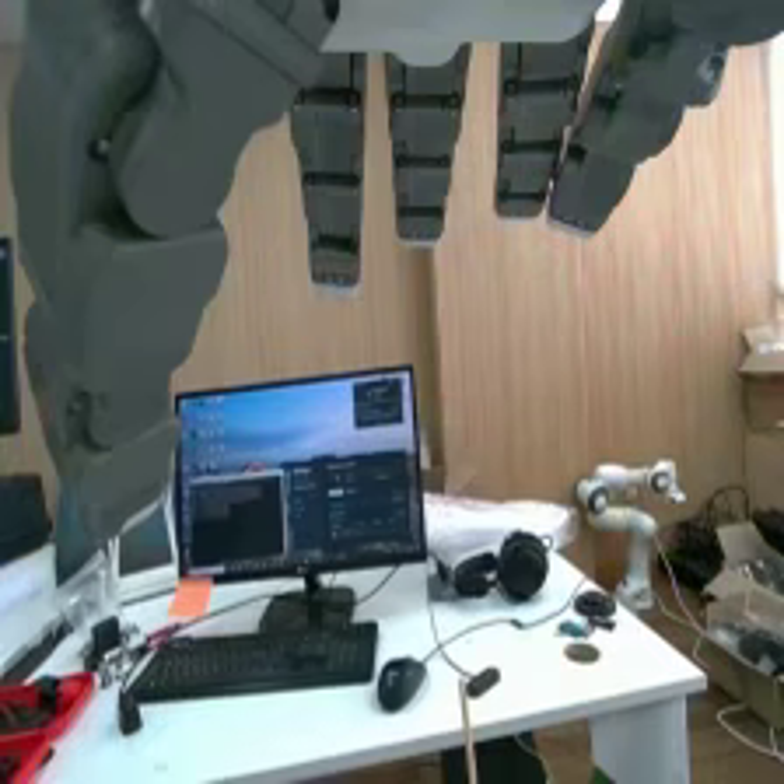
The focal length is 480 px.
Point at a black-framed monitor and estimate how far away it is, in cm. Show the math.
Location: (309, 477)
Edges: (178, 503), (419, 488)
Size in the image = sqrt((419 - 178)**2 + (503 - 488)**2) = 241 px
Real size ~ 53.9 cm
Distance = focal length * real size / size in the image = 480 * 53.9 / 241 = 107.4 cm
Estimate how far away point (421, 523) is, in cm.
104.8
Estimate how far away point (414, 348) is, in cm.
271.3
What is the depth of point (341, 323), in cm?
266.1
